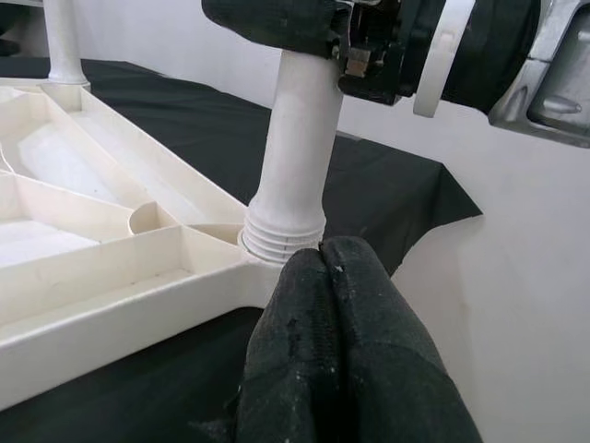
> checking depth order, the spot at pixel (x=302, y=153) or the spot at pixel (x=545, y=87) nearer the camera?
The spot at pixel (x=545, y=87).
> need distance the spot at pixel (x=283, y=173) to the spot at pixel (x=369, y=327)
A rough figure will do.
0.17 m.
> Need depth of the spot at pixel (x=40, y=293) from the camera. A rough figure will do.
0.20 m.
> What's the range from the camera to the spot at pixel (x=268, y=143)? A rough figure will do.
0.22 m.
